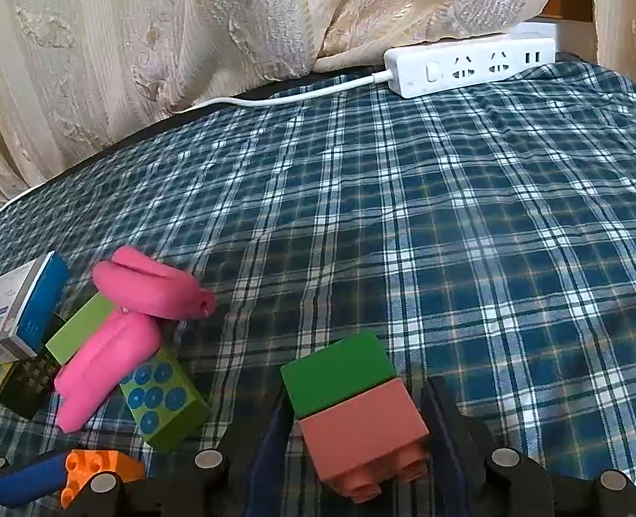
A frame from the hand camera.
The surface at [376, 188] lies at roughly 21.6 centimeters from the camera.
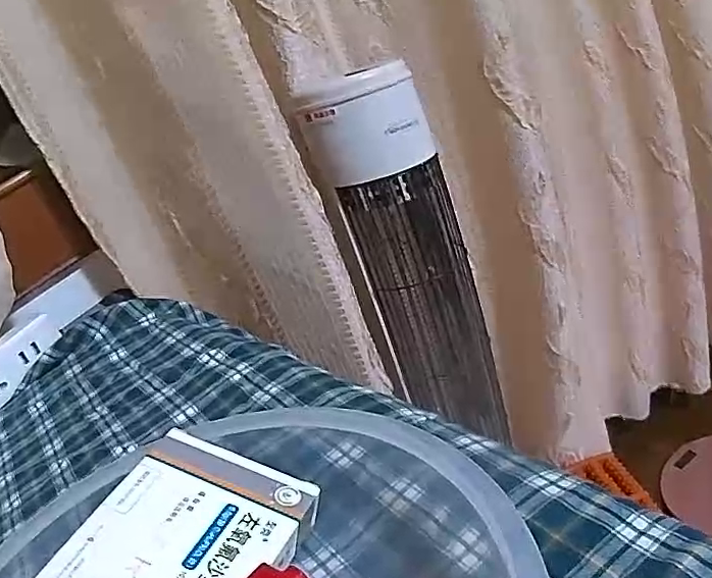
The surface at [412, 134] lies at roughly 57.9 centimeters from the camera.
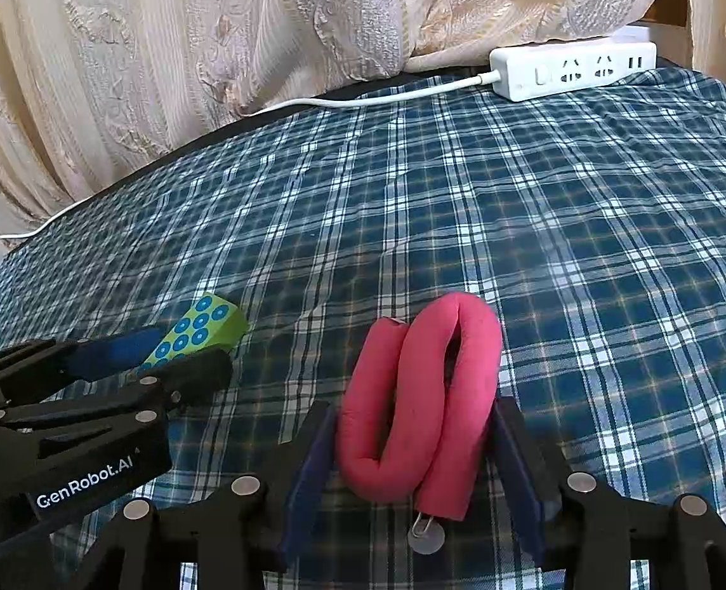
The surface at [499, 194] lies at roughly 20.1 centimeters from the camera.
